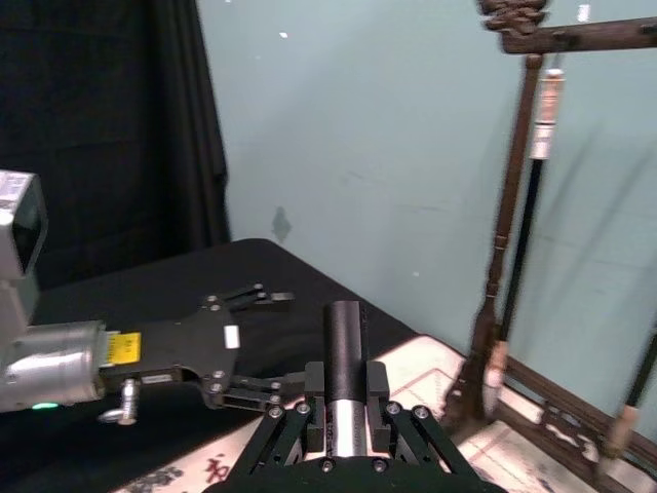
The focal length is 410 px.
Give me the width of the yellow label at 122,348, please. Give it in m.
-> 0.021 meters.
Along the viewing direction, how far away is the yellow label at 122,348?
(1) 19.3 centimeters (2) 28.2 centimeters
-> 2
